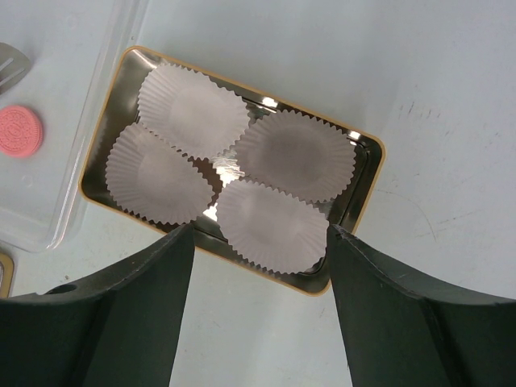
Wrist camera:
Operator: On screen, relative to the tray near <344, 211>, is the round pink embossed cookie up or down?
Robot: up
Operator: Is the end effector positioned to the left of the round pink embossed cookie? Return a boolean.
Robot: false
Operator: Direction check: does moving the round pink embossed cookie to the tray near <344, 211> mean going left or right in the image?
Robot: right
